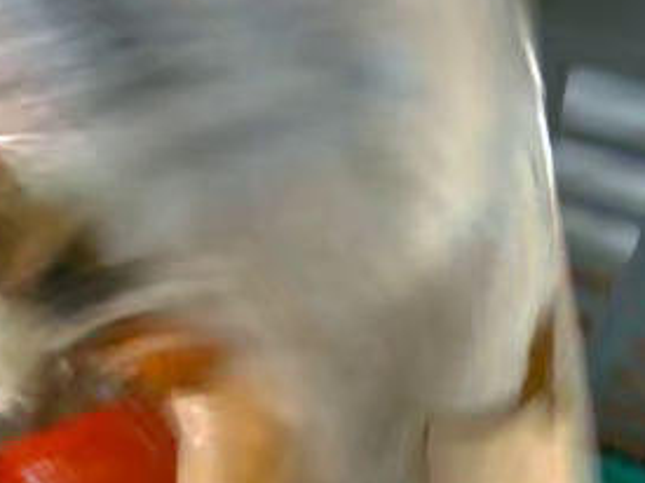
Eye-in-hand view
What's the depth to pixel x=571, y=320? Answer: roughly 23.9 cm
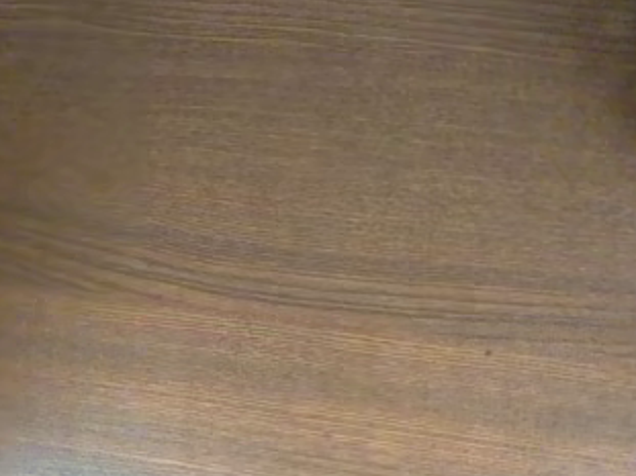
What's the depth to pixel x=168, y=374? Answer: roughly 41.1 cm
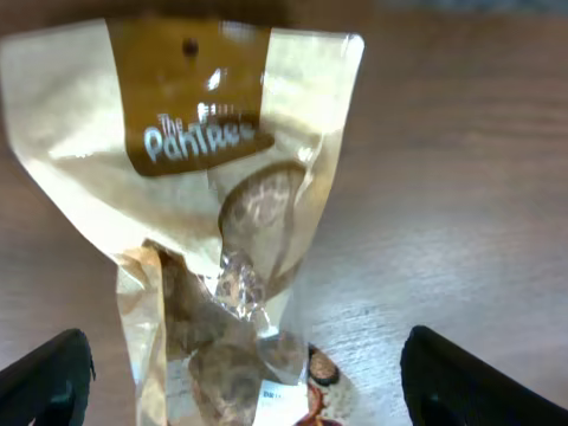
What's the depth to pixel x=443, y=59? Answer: roughly 23.8 cm
